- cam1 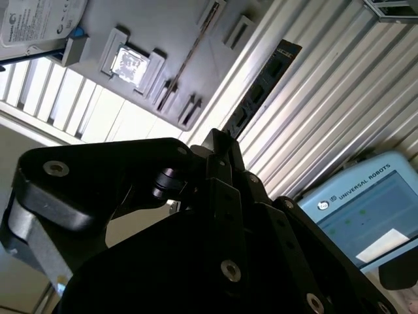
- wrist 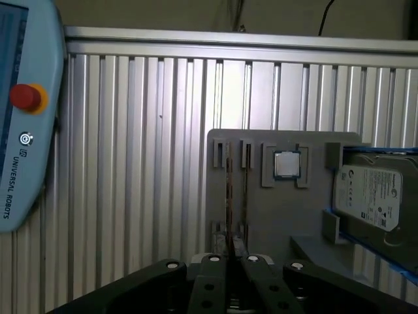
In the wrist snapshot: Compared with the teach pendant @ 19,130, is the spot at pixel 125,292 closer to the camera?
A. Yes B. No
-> A. Yes
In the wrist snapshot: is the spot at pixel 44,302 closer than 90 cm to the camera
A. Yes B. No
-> A. Yes
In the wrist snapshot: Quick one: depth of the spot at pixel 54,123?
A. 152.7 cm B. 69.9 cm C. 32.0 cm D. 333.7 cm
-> C. 32.0 cm
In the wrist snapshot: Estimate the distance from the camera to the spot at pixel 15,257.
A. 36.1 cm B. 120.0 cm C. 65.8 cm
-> A. 36.1 cm
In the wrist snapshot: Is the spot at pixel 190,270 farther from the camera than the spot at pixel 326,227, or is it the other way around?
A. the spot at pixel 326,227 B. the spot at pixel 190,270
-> A. the spot at pixel 326,227
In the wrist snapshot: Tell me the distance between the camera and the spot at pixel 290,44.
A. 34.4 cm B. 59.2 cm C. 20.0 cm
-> A. 34.4 cm
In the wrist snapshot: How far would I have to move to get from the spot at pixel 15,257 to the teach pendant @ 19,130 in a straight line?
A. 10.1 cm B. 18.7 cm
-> B. 18.7 cm
